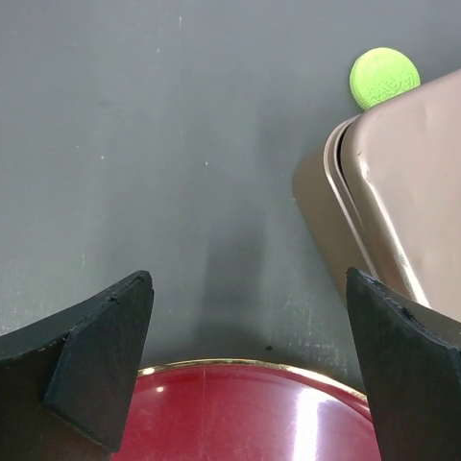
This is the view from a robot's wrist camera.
**Do we move right or left to line up with the tan box near (423, 194)? Format: JSON**
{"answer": "right"}

**How far is the stray green cookie near (381, 74) beyond where the jaws currently end, along the gripper axis, in centimetres? Format: JSON**
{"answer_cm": 14.5}

**From the fingertips, how far forward (along the gripper axis) is the tan box near (423, 194), in centimetres? Format: JSON**
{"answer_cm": 3.0}

**Is the stray green cookie near (381, 74) on the gripper's right or left side? Format: JSON**
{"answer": "right"}

